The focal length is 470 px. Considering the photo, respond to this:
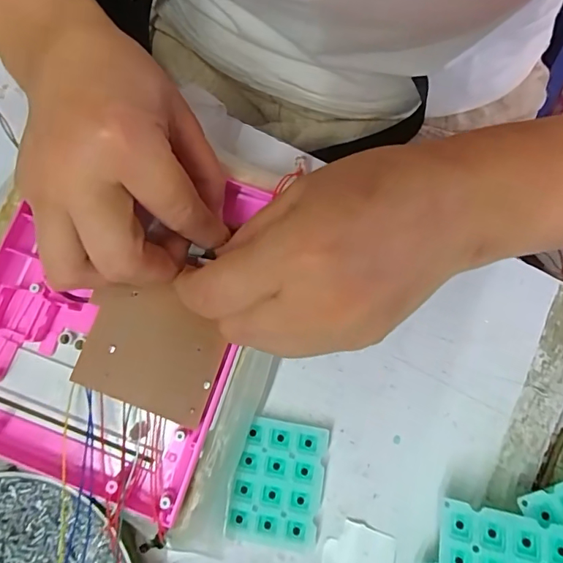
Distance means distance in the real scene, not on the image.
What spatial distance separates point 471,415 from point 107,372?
0.20 metres

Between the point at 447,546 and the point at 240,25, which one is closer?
the point at 447,546

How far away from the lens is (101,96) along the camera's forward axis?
0.18m

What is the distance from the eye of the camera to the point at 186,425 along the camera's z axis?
23.6 cm

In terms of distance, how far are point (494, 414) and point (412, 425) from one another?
1.79 inches

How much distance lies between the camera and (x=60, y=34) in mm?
196

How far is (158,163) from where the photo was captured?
0.18 m

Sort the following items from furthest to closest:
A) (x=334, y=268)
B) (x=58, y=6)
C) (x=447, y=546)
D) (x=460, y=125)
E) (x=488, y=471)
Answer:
(x=460, y=125) → (x=488, y=471) → (x=447, y=546) → (x=58, y=6) → (x=334, y=268)

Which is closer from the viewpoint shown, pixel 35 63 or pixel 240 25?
pixel 35 63

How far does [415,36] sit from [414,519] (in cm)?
25.4

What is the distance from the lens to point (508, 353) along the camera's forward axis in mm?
277

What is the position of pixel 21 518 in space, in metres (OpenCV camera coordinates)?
(-0.133, 0.118, 0.257)

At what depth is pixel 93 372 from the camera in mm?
237

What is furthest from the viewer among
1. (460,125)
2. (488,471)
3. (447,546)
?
(460,125)

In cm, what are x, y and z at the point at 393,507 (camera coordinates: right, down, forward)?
(5.9, 11.7, 27.1)

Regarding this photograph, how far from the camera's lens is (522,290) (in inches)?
11.01

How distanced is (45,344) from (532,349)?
10.49 inches

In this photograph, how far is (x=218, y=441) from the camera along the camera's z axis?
9.44 inches

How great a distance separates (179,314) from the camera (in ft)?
0.79

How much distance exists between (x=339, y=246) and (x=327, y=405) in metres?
0.14

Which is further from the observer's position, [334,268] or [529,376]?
[529,376]

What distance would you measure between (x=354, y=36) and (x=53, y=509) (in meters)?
0.30

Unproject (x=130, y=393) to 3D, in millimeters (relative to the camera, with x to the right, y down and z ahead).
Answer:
(-74, 53, 238)
